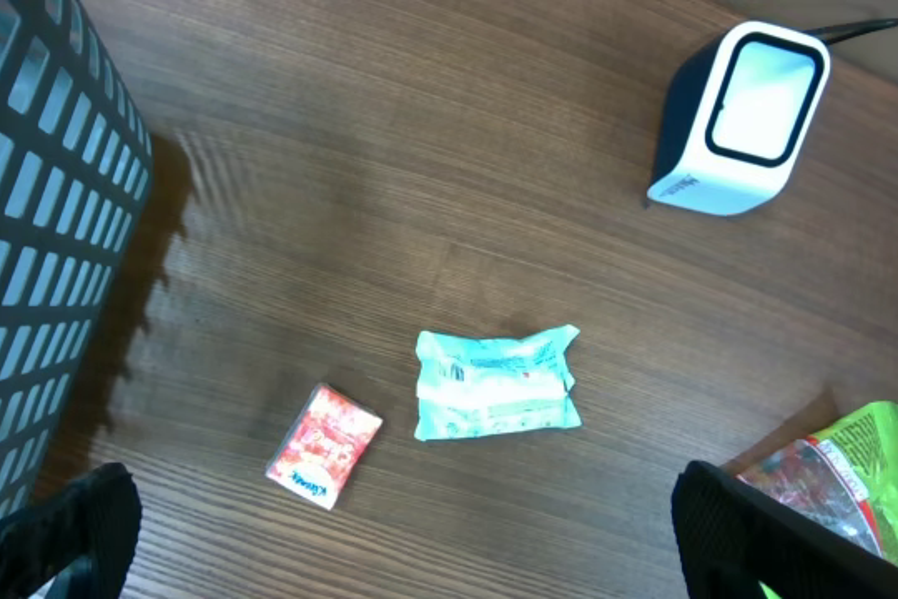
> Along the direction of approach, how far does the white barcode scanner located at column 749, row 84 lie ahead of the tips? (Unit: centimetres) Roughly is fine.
Still 34 centimetres.
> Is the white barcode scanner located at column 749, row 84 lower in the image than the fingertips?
No.
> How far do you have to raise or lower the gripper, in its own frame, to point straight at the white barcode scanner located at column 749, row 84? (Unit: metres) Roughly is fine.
It's 0.04 metres up.
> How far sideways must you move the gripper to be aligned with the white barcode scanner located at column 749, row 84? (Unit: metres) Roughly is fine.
Best guess: 0.24 metres to the right.
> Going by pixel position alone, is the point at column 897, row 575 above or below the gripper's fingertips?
In the image, the point at column 897, row 575 is below the gripper's fingertips.
